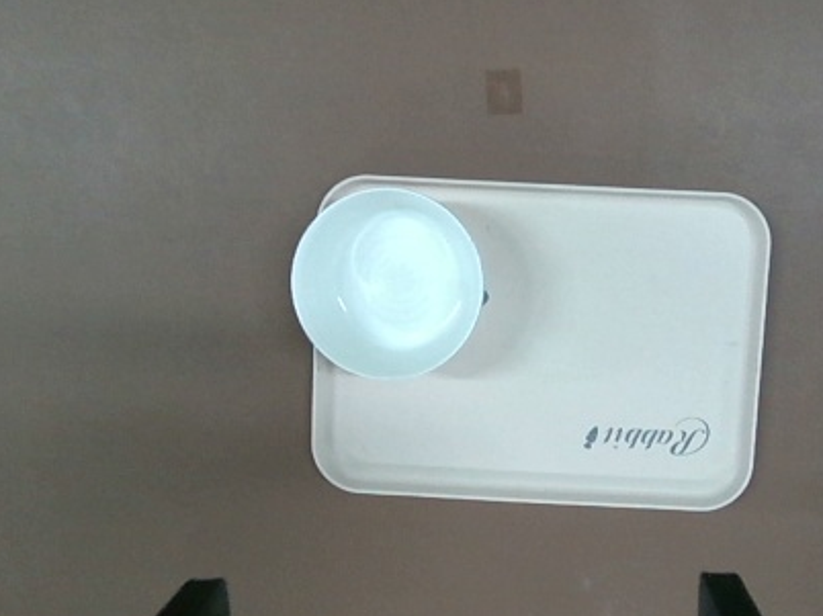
How wide is the white bowl from the gripper's point of view? Measure in centimetres. No need to be exact.
=> 12
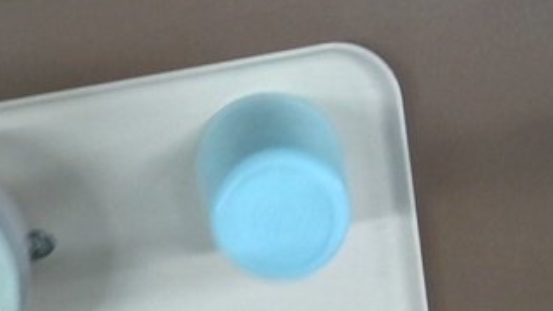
How wide is the light blue cup located at (272,150) from the gripper's point of view? Measure in centimetres. No need to be exact.
=> 6
